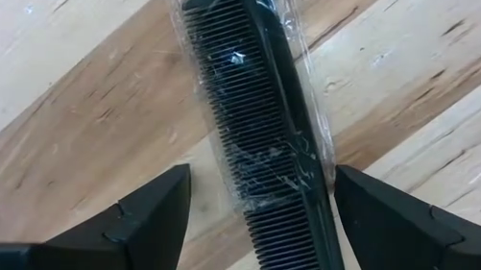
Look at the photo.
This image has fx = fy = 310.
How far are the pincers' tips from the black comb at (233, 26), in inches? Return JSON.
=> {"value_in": 2.1}
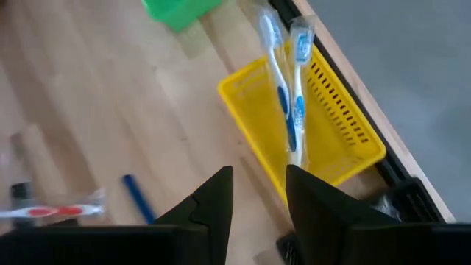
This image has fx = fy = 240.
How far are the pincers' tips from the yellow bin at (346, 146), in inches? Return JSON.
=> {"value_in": 8.1}
